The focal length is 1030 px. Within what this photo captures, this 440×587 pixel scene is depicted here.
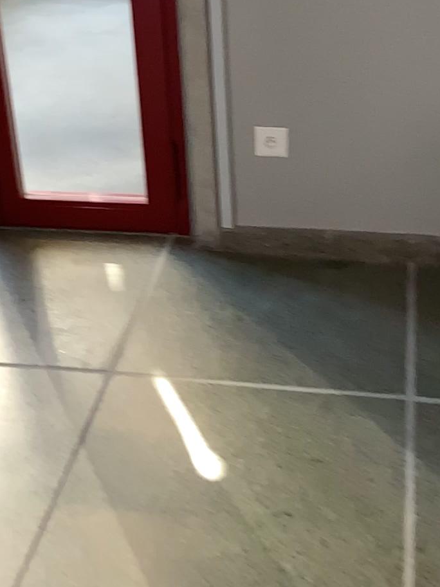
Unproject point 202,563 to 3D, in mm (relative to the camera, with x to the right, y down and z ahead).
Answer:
(-33, 494, 1976)

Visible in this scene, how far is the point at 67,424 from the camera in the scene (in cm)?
233

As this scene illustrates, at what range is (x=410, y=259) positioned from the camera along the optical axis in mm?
2840

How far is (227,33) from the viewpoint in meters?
2.63

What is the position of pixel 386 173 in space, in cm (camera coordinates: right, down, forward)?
(44, -32, 276)

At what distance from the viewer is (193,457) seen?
223 cm

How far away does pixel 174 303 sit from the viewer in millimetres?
2733

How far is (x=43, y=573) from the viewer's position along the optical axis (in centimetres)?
197

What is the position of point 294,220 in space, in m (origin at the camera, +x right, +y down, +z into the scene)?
(0.21, -0.20, 2.89)

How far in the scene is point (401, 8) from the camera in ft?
8.25

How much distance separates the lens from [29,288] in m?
2.84

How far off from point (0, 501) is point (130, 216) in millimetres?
1092

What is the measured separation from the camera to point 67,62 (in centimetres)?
444
